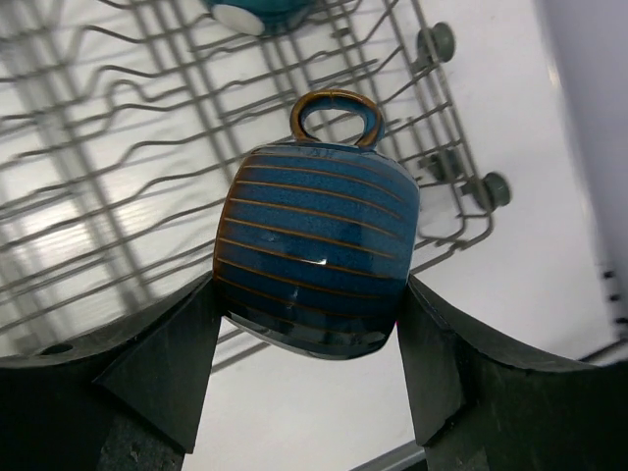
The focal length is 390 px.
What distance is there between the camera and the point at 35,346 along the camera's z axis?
304mm

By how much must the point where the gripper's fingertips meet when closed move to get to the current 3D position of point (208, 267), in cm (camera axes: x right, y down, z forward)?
(-9.3, 1.1, 18.5)

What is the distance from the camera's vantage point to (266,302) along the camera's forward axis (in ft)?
0.385

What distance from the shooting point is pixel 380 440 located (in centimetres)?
37.8

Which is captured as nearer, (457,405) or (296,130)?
(457,405)

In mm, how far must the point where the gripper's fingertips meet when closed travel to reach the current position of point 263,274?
35

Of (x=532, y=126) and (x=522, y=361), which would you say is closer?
(x=522, y=361)

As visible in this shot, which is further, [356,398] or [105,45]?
[356,398]

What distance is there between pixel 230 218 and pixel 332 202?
3.5cm

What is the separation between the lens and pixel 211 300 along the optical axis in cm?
13.0

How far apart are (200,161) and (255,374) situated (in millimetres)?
195

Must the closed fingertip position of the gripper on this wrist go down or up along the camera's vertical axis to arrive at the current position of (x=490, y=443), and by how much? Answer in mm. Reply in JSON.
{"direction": "down", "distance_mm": 18}

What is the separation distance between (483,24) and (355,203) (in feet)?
1.213

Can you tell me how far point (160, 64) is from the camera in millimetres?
318

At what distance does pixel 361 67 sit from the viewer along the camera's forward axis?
351 mm

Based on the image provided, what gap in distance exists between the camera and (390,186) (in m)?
0.124

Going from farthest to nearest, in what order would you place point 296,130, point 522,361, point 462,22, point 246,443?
point 462,22 → point 246,443 → point 296,130 → point 522,361

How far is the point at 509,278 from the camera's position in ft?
1.326

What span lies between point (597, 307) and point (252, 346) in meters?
0.383

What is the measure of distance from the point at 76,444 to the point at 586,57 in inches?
20.68

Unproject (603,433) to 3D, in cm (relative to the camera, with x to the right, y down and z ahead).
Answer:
(3.1, 2.2, 4.2)

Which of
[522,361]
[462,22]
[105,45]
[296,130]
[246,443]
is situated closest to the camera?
[522,361]

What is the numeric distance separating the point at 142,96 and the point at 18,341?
0.219 metres

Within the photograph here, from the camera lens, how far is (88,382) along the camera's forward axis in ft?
0.208

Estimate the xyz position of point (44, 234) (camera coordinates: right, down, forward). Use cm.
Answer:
(-22.0, 0.1, 30.4)

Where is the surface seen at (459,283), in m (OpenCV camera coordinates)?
(0.140, 0.051, 0.391)

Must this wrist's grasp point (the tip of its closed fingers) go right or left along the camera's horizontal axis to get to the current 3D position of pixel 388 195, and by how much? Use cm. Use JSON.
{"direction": "right", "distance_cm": 2.6}
